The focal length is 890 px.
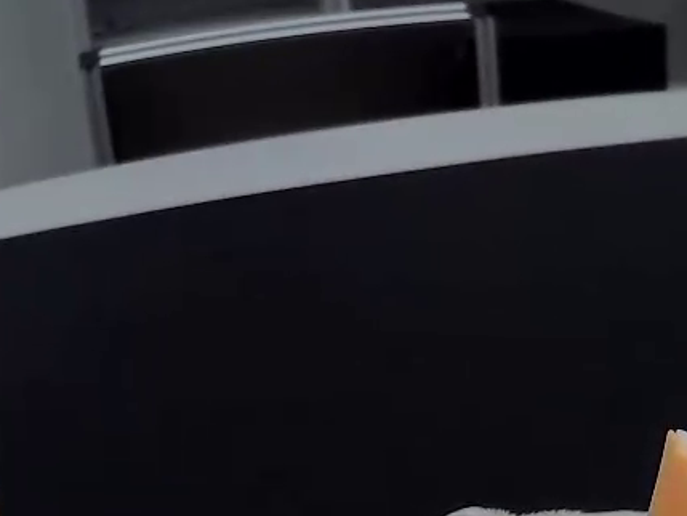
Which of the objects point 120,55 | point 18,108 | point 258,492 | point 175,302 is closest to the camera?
point 258,492

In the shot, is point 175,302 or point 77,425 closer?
point 77,425

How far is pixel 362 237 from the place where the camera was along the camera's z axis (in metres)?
0.744

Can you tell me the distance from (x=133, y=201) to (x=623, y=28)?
2.826 m

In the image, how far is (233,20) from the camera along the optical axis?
11.980 feet

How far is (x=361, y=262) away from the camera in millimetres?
701

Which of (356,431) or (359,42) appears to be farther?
(359,42)

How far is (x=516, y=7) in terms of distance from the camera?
12.531 ft

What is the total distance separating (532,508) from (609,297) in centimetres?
24.4

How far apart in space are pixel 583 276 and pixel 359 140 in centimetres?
46.6

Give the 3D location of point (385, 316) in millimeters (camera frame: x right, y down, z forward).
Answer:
(29, 40, 610)

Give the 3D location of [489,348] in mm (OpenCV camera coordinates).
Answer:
(93, 57, 557)

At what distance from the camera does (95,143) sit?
1628 millimetres

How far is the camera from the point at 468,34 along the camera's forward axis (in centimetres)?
167.7

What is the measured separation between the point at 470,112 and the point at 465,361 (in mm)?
647

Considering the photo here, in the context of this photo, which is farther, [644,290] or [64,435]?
[644,290]

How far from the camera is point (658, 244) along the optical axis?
2.263 feet

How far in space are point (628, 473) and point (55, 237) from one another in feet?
1.966

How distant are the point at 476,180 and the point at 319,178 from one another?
0.167 m

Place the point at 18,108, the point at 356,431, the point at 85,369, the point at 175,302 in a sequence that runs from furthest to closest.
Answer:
1. the point at 18,108
2. the point at 175,302
3. the point at 85,369
4. the point at 356,431

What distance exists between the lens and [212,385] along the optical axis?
21.37 inches

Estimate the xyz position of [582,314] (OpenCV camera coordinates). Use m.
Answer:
(0.164, 0.038, 0.586)

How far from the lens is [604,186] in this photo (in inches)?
32.56
